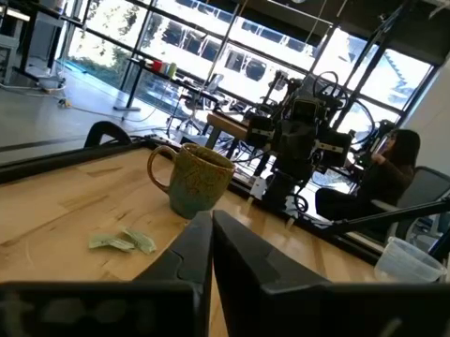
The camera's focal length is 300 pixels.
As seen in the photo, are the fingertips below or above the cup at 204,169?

Below.

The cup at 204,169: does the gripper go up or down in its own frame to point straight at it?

Down.

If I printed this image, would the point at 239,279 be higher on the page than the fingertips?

No.

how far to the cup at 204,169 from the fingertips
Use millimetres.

390 mm.

